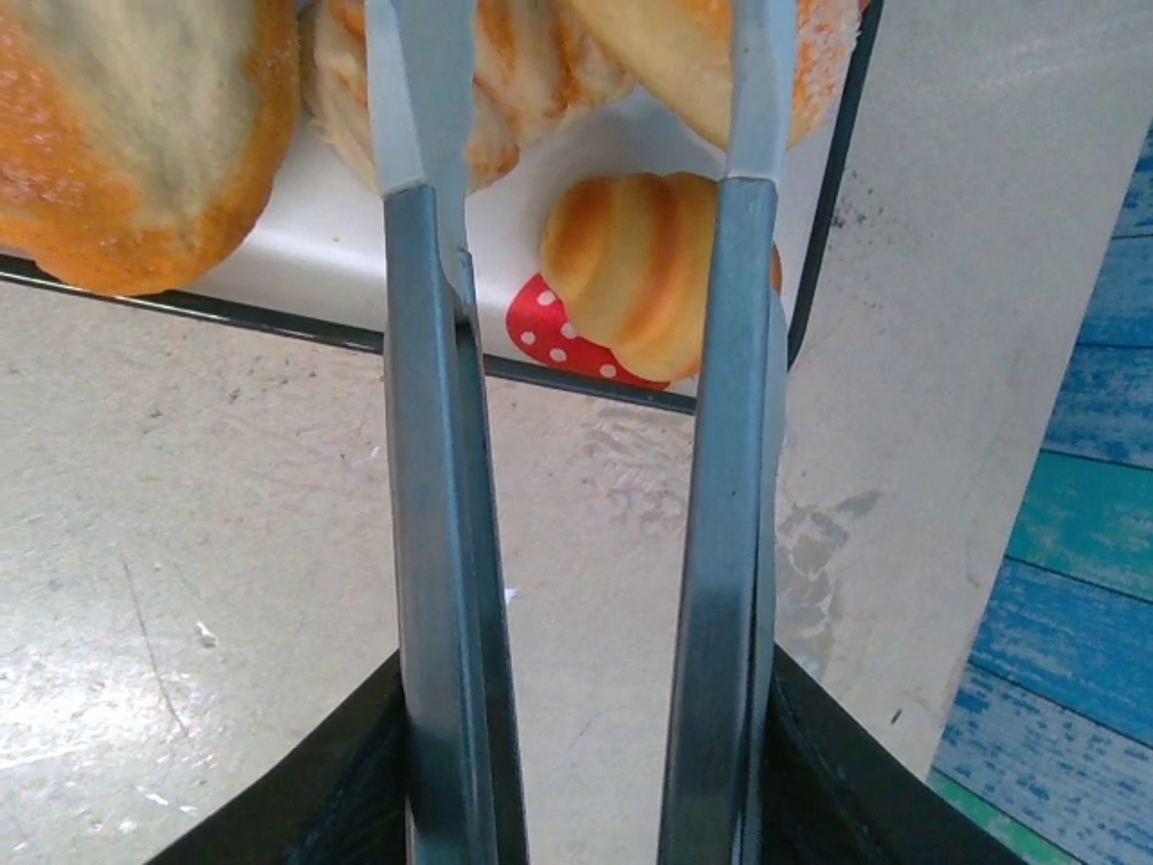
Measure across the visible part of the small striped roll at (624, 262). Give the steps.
True size: about 5.9 cm
Opposite edges: (615, 357), (634, 174)
Apparent size = sqrt((634 - 615)^2 + (357 - 174)^2) = 184 px
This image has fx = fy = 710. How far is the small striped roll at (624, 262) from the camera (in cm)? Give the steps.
Depth = focal length * true size / apparent size = 710 * 5.9 / 184 = 22.8 cm
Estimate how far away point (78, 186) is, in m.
0.14
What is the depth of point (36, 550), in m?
0.19
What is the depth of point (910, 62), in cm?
32.0
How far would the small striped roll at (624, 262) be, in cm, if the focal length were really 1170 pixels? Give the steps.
Depth = focal length * true size / apparent size = 1170 * 5.9 / 184 = 37.5 cm
